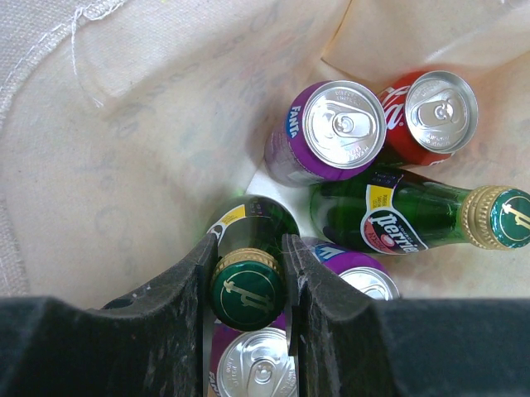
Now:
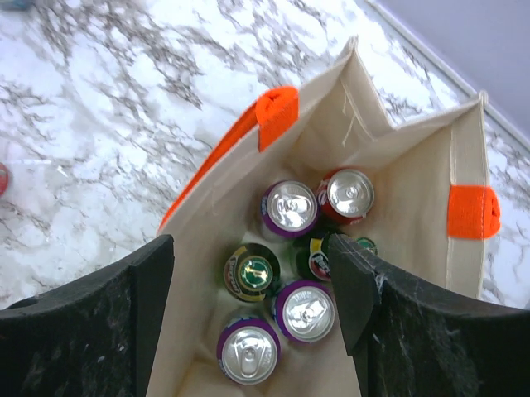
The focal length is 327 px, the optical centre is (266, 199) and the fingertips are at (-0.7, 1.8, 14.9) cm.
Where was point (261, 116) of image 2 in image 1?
out of view
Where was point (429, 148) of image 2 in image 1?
out of view
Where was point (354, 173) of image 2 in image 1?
[451, 76]
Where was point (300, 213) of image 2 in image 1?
[357, 139]
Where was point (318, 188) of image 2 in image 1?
[384, 101]
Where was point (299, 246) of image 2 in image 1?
[339, 196]
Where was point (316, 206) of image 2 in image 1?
[384, 129]
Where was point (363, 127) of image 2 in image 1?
out of view
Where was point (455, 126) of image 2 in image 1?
out of view
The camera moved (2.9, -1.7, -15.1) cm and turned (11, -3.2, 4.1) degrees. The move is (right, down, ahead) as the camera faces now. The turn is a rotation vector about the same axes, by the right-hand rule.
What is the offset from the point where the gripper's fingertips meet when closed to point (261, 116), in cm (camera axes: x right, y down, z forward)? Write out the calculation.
Match in image 1: out of view, so can't triangulate
Estimated depth ~ 21.8 cm
Right of the camera = (x - centre x) * depth / focal length = (261 - 266) * 21.8 / 327 = -0.3 cm
Down from the camera = (y - centre y) * depth / focal length = (116 - 199) * 21.8 / 327 = -5.5 cm
Offset = (right, down, depth) - fingertips = (-0.3, -5.5, 21.8) - (-0.7, 1.8, 14.9) = (0.4, -7.3, 6.9) cm
Between the fingers? no
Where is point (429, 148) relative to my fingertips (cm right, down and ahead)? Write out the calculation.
Match in image 1: out of view, so can't triangulate
Estimated depth ~ 27.9 cm
Right of the camera = (x - centre x) * depth / focal length = (429 - 266) * 27.9 / 327 = 13.9 cm
Down from the camera = (y - centre y) * depth / focal length = (148 - 199) * 27.9 / 327 = -4.4 cm
Offset = (right, down, depth) - fingertips = (13.9, -4.4, 27.9) - (-0.7, 1.8, 14.9) = (14.6, -6.2, 13.0) cm
Between the fingers? no
